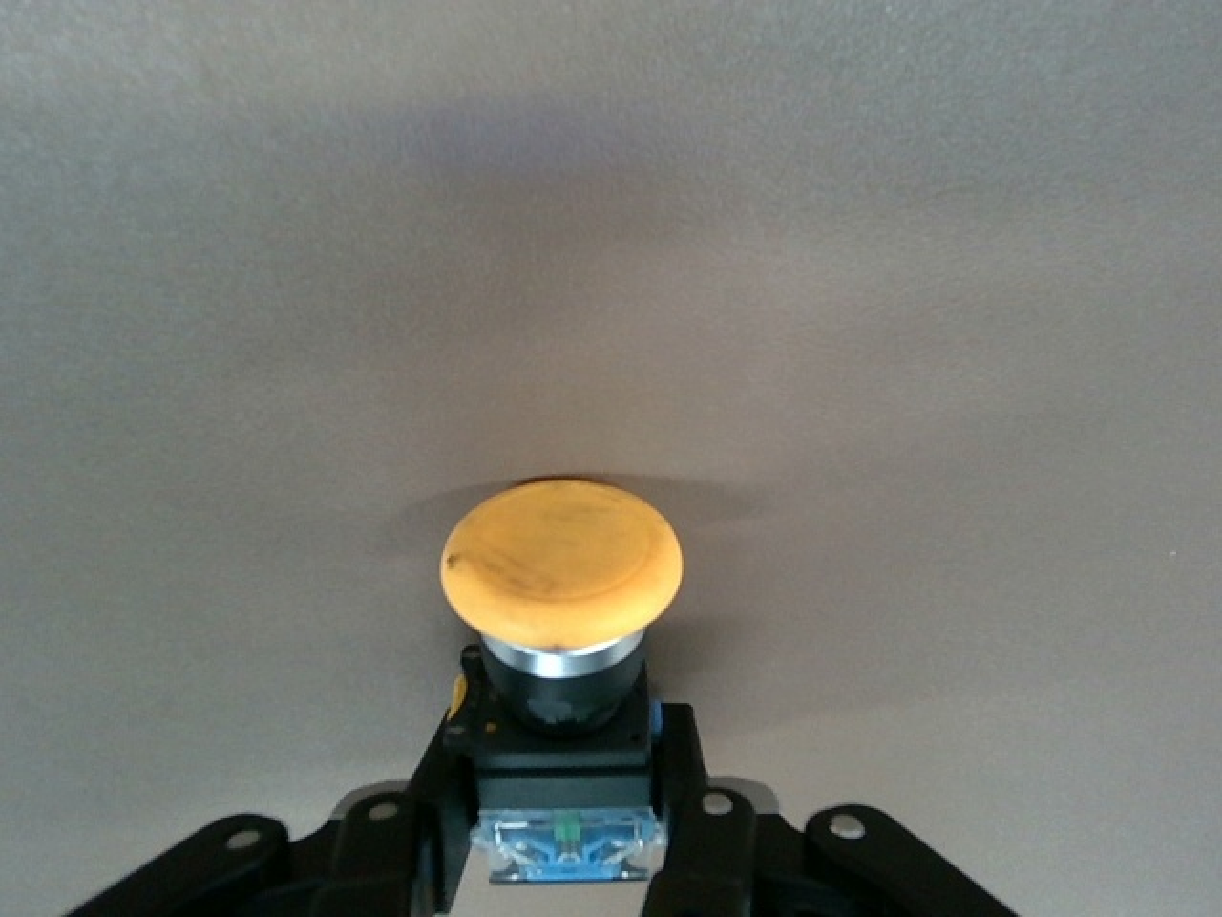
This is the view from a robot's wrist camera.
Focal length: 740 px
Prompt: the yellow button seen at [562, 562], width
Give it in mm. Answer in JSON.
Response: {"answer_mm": 38}

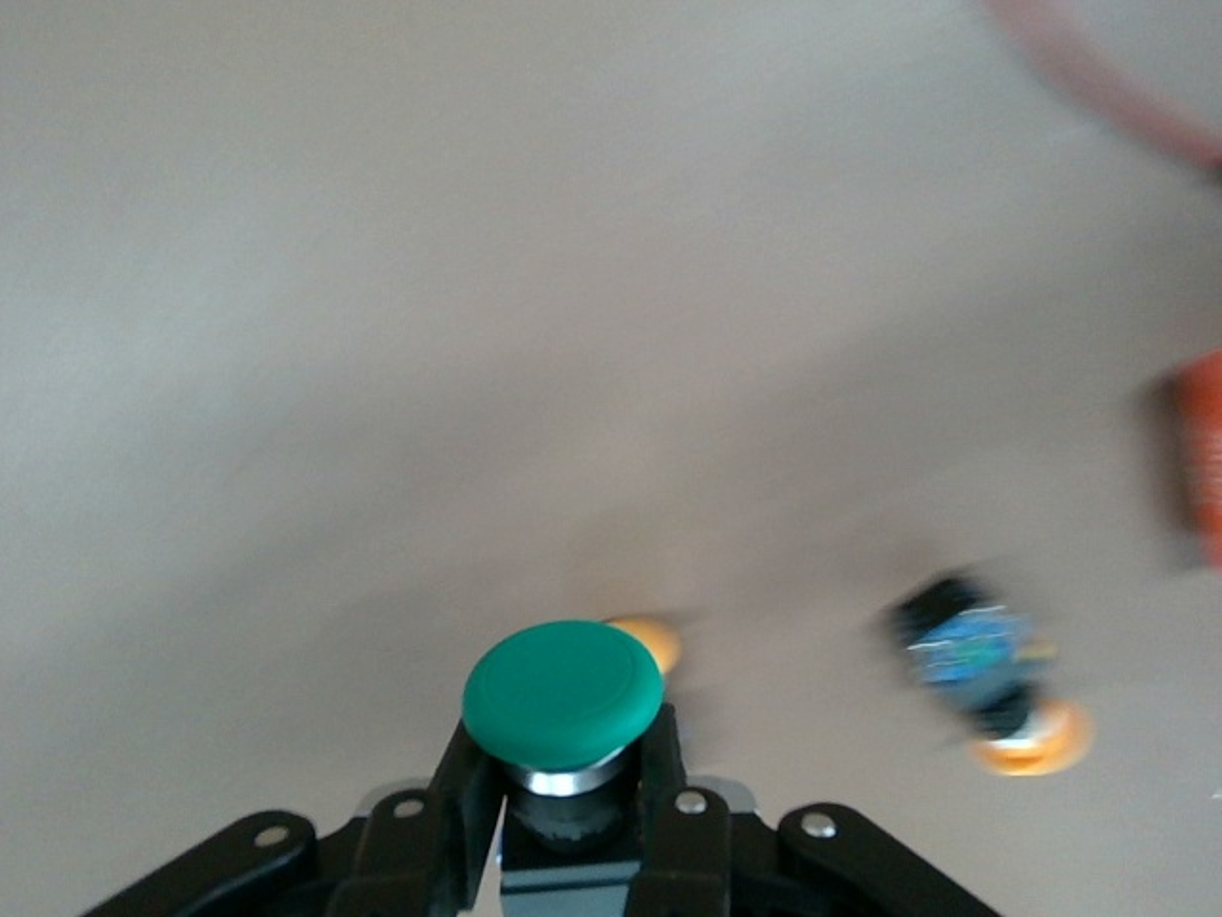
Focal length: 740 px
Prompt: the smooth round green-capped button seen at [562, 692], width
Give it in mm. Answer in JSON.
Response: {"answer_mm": 36}

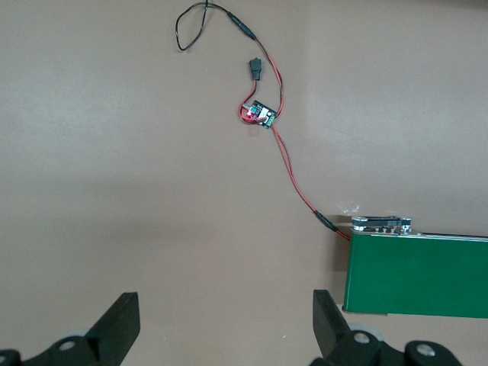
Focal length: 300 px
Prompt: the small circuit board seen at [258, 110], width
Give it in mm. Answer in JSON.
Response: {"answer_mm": 34}

